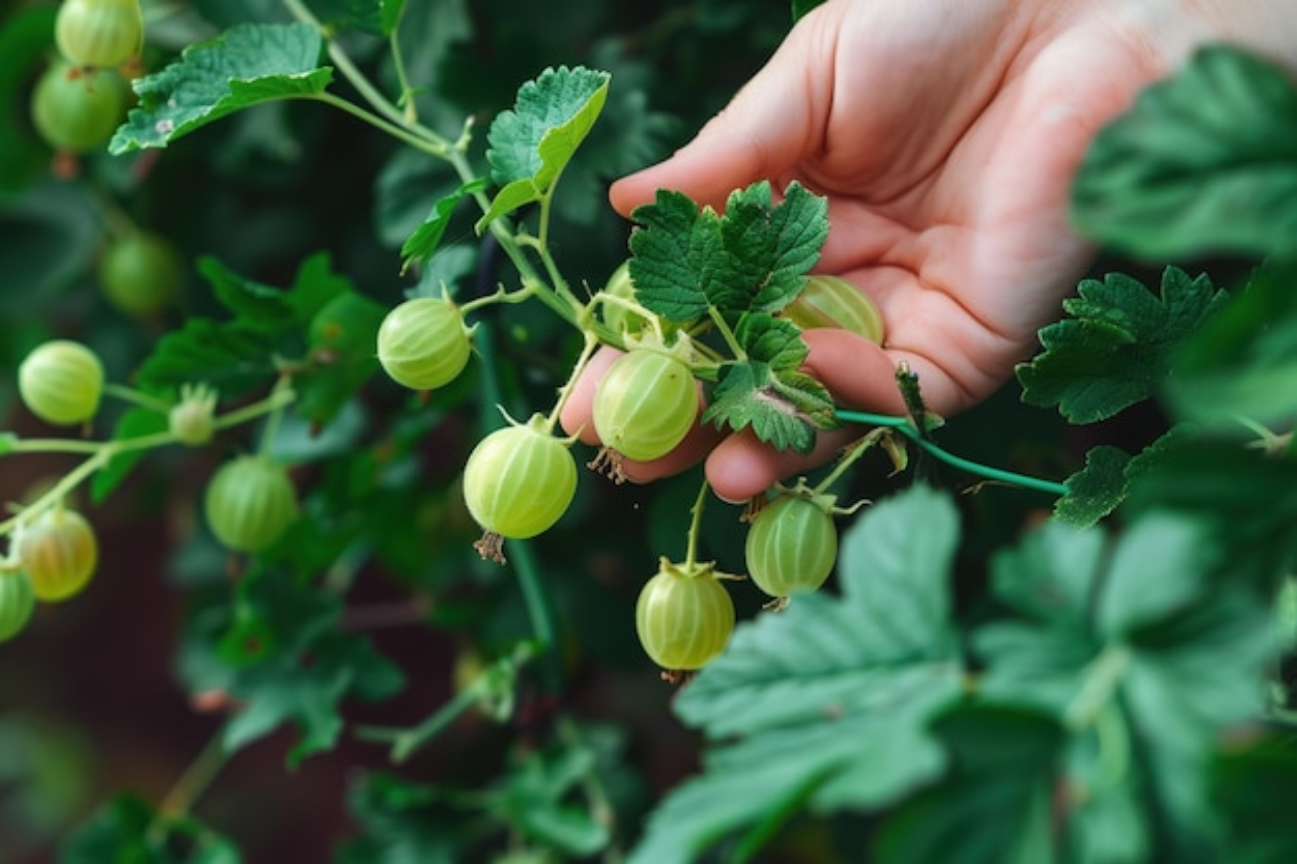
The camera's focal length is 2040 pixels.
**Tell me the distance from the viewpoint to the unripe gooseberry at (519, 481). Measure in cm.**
33.0 centimetres

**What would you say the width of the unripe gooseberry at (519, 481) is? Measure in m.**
0.018 metres

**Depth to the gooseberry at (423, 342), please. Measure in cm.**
34.0 centimetres

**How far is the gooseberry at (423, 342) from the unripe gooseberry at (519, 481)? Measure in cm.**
3.0 centimetres

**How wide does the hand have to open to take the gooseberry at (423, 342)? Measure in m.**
0.016 metres

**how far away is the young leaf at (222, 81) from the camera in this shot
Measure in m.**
0.364 metres

